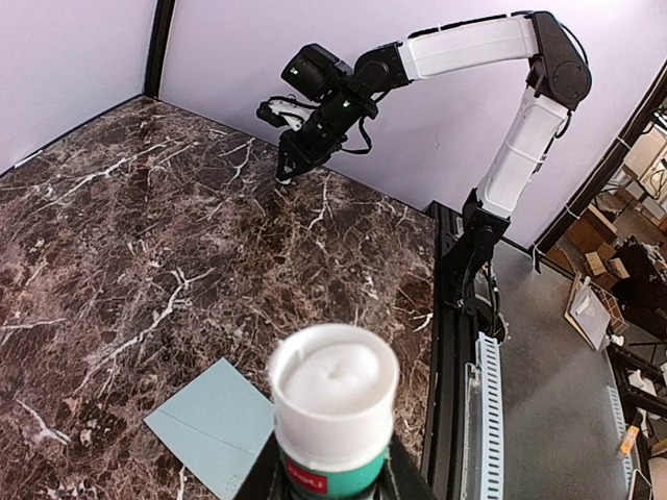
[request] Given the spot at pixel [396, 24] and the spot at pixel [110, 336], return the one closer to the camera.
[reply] spot at pixel [110, 336]
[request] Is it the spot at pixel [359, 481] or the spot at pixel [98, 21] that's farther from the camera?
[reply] spot at pixel [98, 21]
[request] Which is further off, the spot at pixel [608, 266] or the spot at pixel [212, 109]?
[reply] spot at pixel [608, 266]
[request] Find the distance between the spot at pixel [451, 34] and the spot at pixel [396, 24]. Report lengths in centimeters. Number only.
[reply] 25
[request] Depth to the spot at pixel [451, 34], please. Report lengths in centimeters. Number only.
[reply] 37
